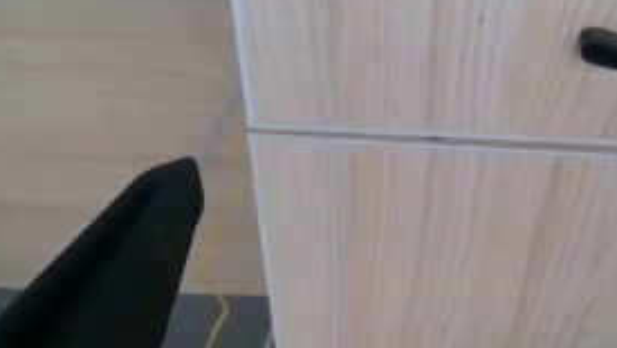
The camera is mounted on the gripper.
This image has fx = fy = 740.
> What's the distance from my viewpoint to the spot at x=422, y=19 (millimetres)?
roughly 326mm
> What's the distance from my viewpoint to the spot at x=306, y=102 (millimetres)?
roughly 366mm
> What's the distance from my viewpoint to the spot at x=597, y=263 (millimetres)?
roughly 425mm
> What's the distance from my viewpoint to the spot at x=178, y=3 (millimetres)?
roughly 973mm
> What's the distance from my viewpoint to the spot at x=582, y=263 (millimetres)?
roughly 427mm
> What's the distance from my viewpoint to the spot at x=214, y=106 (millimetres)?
roughly 1076mm
